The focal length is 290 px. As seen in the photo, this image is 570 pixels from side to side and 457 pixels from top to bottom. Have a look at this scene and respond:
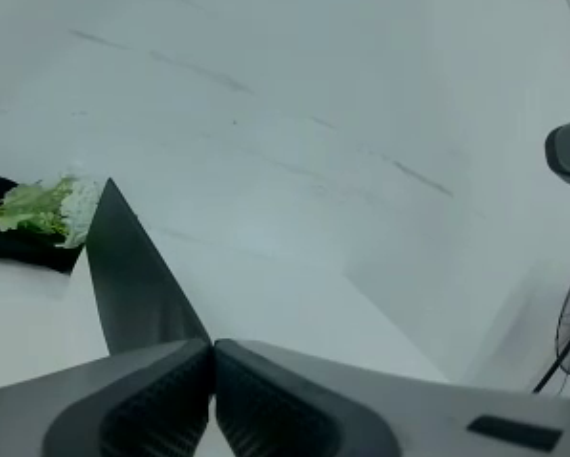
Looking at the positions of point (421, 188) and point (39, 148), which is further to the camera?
point (421, 188)

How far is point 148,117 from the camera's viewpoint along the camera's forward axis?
1.418 ft

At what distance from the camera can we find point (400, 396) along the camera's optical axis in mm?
72

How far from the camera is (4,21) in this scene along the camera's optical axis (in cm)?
25.5

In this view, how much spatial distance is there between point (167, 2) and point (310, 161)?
40.8 cm

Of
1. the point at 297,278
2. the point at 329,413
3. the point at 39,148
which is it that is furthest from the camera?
the point at 297,278

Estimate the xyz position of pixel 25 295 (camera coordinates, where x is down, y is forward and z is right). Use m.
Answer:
(0.081, 0.227, -0.269)

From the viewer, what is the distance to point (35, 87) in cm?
32.4

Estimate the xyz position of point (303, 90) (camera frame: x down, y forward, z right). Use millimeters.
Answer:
(-265, 535, 44)

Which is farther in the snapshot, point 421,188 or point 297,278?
point 421,188

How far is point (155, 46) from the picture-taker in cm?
39.1

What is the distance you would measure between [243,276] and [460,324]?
1188 millimetres

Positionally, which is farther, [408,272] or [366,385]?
[408,272]

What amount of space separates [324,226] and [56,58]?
640mm

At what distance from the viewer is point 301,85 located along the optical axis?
1.735 ft

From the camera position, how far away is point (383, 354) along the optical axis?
0.491 m

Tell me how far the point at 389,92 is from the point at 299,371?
0.680 metres

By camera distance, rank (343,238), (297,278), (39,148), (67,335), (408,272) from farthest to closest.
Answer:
(408,272) → (343,238) → (297,278) → (39,148) → (67,335)

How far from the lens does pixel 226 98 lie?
1.571ft

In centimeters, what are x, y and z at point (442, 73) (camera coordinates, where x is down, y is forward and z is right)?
(-37.8, 67.1, 42.1)

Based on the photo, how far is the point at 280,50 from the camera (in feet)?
1.590

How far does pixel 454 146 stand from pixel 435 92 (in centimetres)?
17.5

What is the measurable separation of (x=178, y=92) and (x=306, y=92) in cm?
24.9
